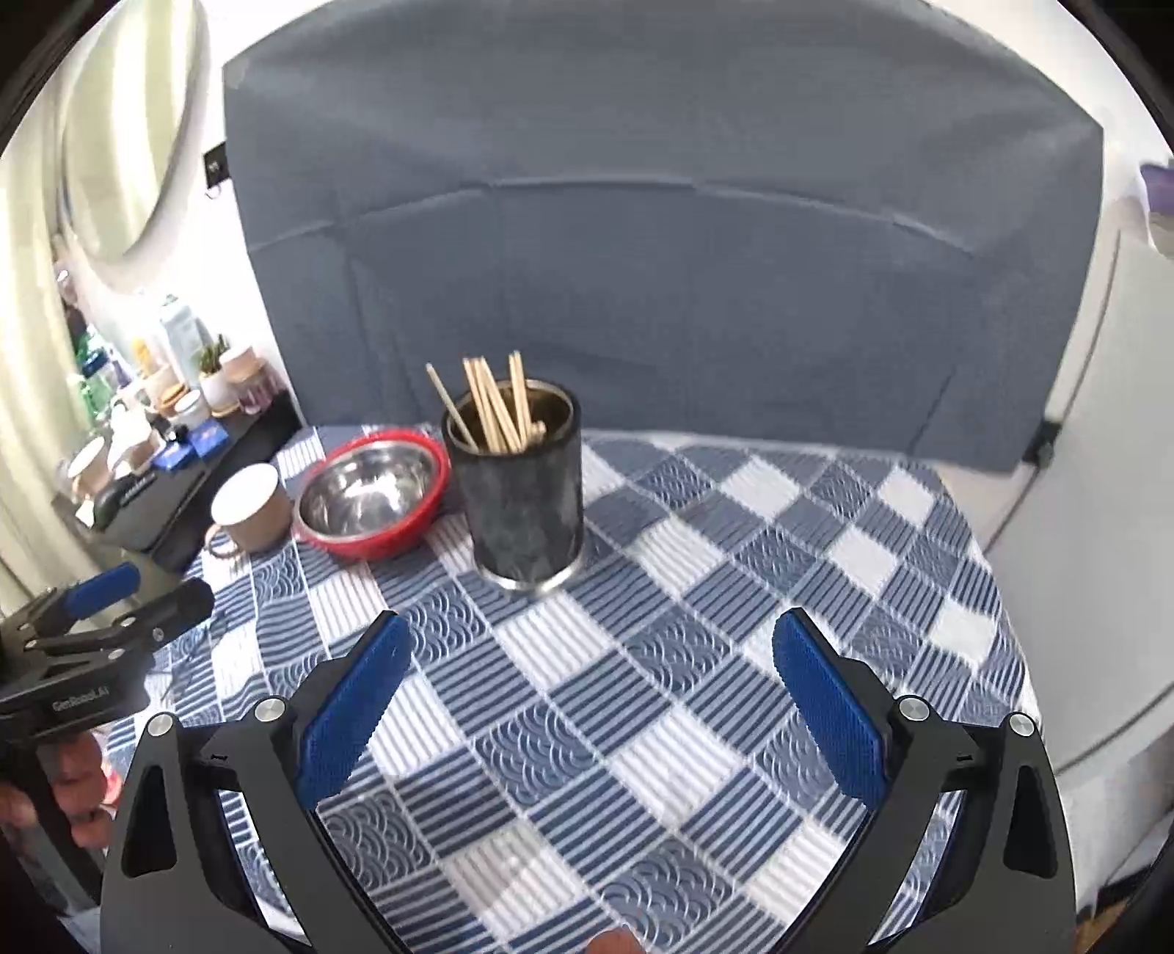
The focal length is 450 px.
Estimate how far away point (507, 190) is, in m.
0.38
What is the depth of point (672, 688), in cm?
33.2
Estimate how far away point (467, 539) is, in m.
0.45
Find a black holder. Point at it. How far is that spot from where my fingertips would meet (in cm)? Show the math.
Where the fingertips would meet: at (588, 612), depth ≈ 12.9 cm
Black holder: at (523, 501), depth ≈ 32.7 cm
Forward = object depth - fingertip depth = 32.7 - 12.9 = 19.8 cm
Right of the fingertips ≈ -4.6 cm
Down from the fingertips ≈ -2.7 cm
Total distance = √(forward² + right² + down²) = √(19.8² + (-4.6)² + (-2.7)²) = 20.5 cm
